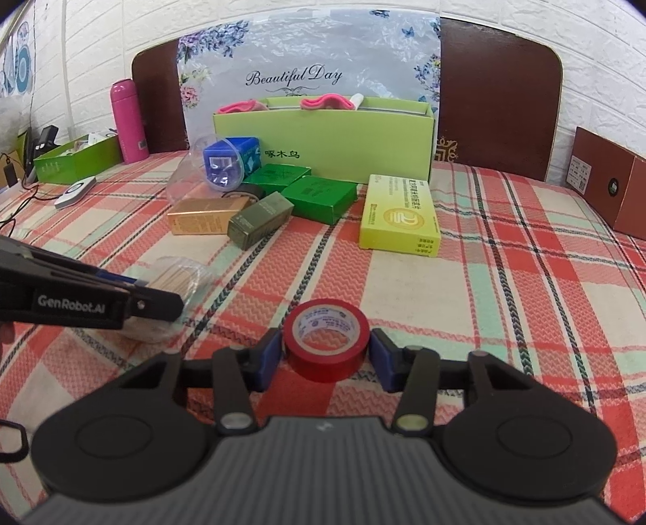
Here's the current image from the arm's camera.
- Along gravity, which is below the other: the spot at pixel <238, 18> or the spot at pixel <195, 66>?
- The spot at pixel <195, 66>.
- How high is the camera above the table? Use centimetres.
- 14.3 cm.
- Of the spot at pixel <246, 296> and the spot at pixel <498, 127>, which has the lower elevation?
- The spot at pixel <246, 296>.
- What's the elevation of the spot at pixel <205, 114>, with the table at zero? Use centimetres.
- 6.7 cm.
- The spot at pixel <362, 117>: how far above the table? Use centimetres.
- 8.5 cm.
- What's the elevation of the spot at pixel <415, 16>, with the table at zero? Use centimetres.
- 23.9 cm.
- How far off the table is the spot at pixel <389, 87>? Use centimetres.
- 11.2 cm.
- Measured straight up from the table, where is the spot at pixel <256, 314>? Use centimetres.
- 0.0 cm.
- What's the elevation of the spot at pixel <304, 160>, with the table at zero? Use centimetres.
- 2.7 cm.
